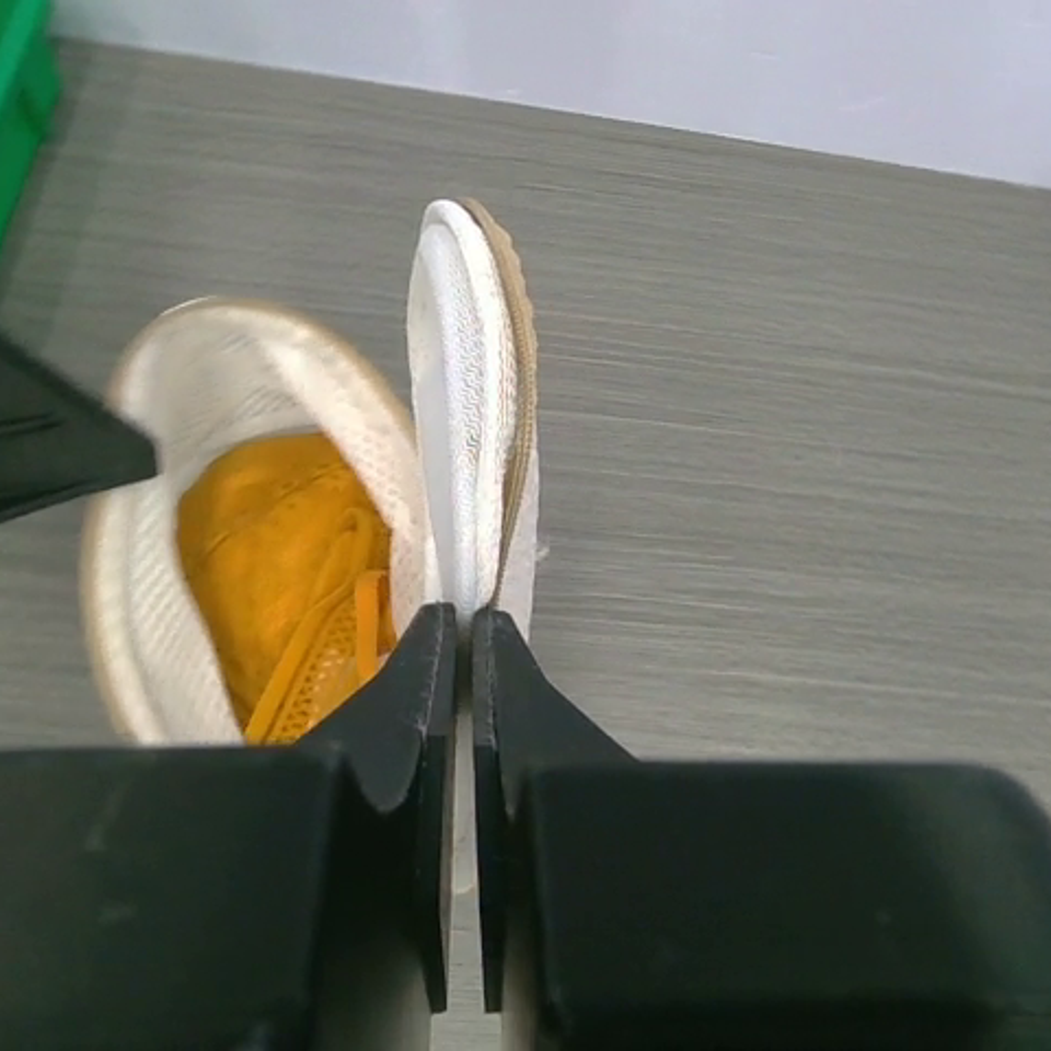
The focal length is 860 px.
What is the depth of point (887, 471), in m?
0.448
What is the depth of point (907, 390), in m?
0.466
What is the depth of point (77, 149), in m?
0.463
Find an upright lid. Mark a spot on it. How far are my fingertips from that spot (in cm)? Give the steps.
Where the fingertips would meet: pixel (466, 628), depth ≈ 14.9 cm
Upright lid: pixel (476, 414), depth ≈ 15.5 cm
Ahead = object depth − fingertip depth = 15.5 − 14.9 = 0.6 cm
Right of the fingertips ≈ 0.2 cm
Down from the fingertips ≈ -3.8 cm
Distance = √(ahead² + right² + down²) = √(0.6² + 0.2² + (-3.8)²) = 3.9 cm
